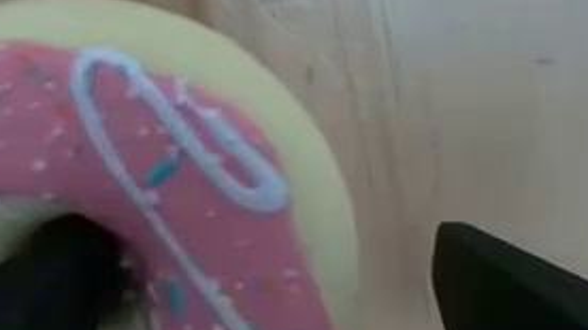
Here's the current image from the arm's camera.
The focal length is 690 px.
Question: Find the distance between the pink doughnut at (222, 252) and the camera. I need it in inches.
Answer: 3.5

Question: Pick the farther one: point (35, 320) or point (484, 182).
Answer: point (484, 182)

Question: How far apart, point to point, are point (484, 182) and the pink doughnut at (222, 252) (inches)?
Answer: 2.1

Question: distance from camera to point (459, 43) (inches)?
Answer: 4.6

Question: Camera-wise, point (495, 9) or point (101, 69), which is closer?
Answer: point (101, 69)

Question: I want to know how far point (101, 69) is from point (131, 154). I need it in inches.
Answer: 0.5

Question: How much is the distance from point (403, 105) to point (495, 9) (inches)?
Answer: 0.9

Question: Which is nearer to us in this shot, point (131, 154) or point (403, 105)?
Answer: point (131, 154)

